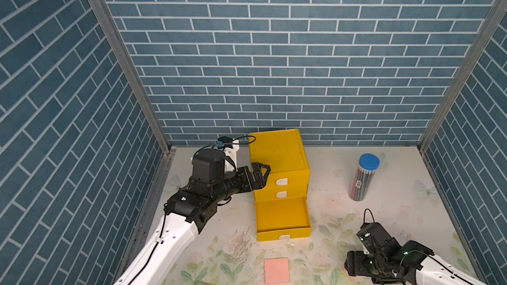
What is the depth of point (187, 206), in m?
0.52
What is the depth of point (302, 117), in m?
1.15
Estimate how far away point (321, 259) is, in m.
0.90
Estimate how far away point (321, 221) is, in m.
0.99
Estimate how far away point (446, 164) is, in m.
1.12
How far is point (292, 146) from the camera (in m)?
0.93
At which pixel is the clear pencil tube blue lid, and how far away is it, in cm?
(369, 162), 91.9 cm
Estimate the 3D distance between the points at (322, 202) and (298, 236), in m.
0.19
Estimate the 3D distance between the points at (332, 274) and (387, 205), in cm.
36.4
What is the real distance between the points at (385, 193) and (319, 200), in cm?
26.6
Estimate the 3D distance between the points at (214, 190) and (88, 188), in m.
0.46
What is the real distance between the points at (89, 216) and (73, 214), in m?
0.06
